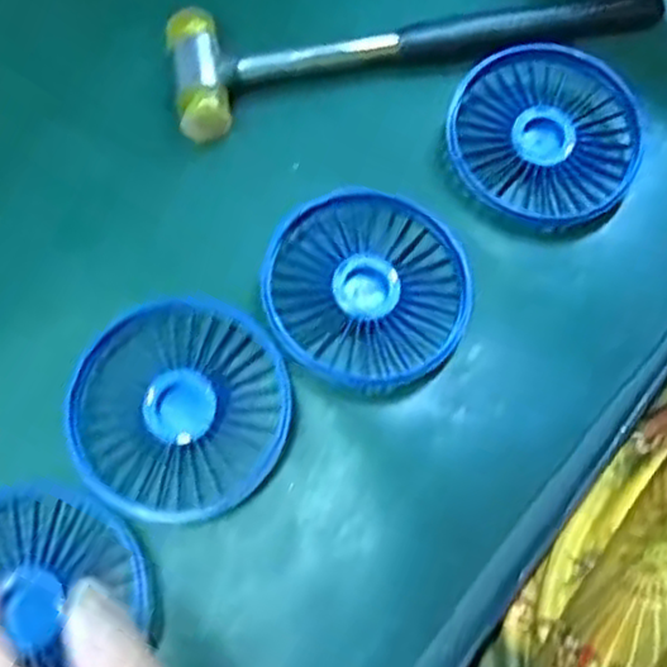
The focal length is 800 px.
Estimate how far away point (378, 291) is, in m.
0.335
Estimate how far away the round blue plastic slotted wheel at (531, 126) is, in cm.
37.1
